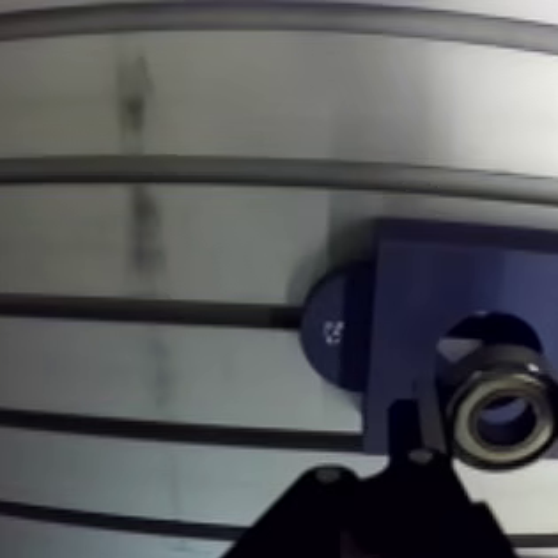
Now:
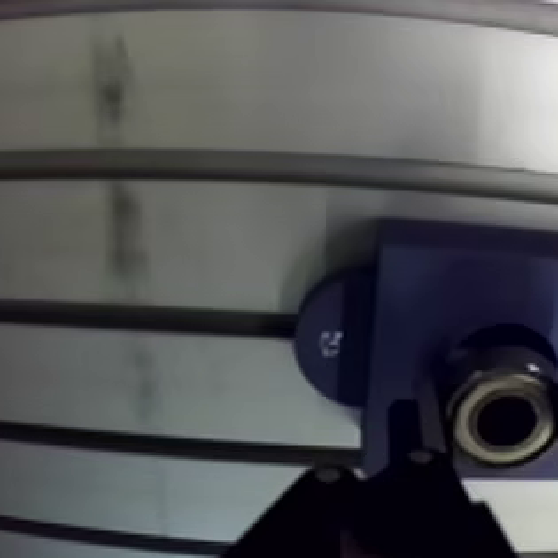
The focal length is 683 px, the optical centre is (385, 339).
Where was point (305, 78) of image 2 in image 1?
[309, 92]
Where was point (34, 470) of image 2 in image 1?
[54, 458]
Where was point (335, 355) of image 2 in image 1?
[337, 343]
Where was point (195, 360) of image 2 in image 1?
[208, 350]
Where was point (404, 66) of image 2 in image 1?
[398, 80]
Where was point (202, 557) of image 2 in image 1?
[216, 540]
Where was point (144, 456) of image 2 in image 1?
[159, 442]
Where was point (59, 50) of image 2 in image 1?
[85, 65]
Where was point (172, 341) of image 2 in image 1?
[187, 332]
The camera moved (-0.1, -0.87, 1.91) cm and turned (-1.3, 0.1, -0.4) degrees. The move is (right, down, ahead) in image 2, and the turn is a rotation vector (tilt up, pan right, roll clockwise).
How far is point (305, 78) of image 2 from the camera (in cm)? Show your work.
Same point in image 1: (309, 92)
Lens distortion: too large to triangulate
Estimated depth ≈ 17.5 cm
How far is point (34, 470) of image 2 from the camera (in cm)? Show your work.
Same point in image 1: (54, 458)
Lens distortion: too large to triangulate
Estimated depth ≈ 23.4 cm
